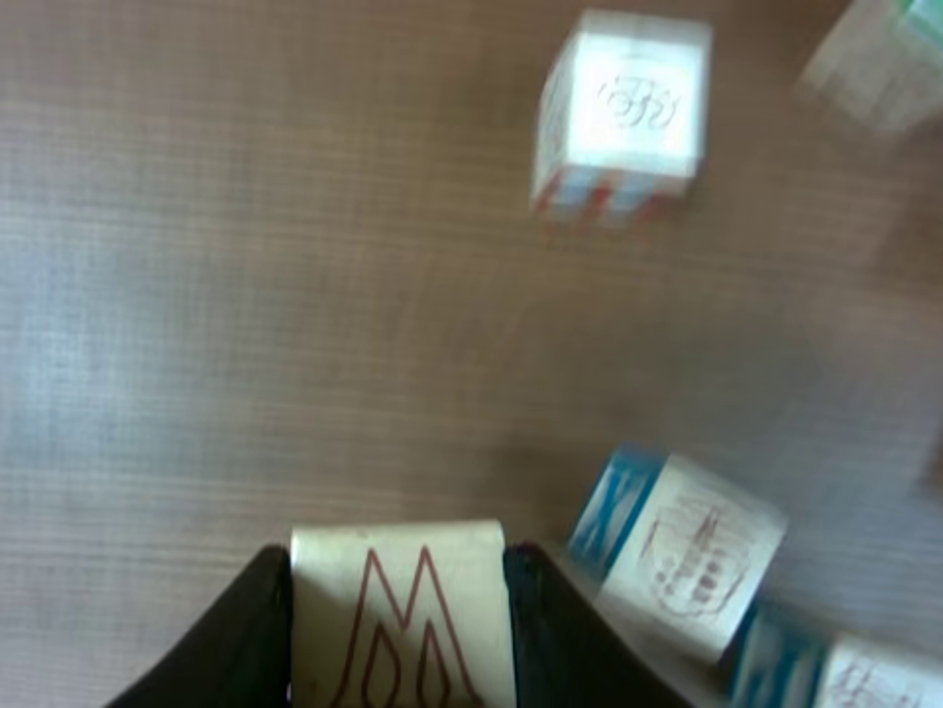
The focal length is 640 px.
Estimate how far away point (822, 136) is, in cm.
17.6
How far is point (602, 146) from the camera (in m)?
0.14
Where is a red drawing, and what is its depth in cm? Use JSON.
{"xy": [384, 646], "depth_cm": 8.2}
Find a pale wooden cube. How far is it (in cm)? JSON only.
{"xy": [399, 587], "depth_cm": 8.4}
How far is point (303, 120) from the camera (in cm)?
17.0
